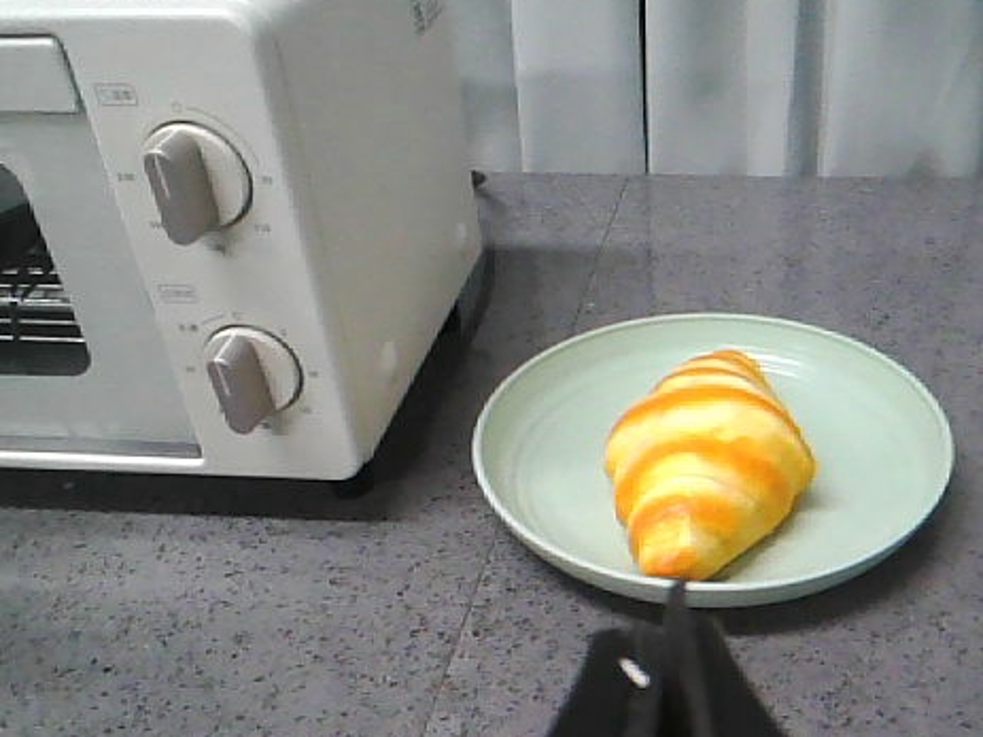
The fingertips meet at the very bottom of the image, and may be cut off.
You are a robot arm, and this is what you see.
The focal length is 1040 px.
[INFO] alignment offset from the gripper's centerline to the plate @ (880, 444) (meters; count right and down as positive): [+0.10, +0.10]
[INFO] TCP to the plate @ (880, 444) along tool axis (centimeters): 32
